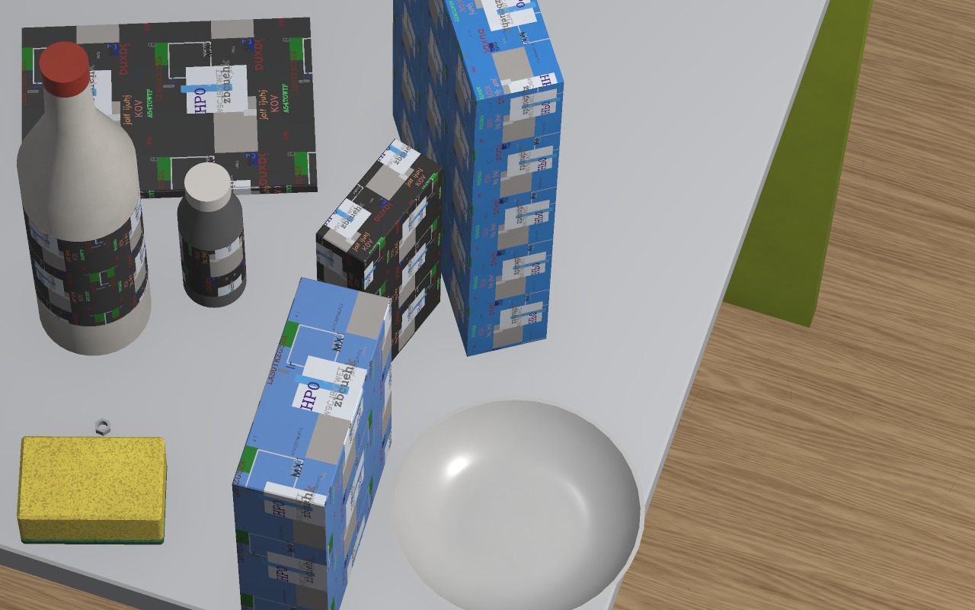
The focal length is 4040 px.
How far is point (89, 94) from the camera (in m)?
2.490
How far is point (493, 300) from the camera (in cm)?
265.6
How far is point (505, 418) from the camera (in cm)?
266.9
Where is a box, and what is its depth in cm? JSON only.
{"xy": [389, 239], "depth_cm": 256.6}
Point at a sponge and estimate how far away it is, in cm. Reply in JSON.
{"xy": [92, 490], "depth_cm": 261.5}
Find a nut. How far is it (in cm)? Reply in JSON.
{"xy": [102, 422], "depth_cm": 268.1}
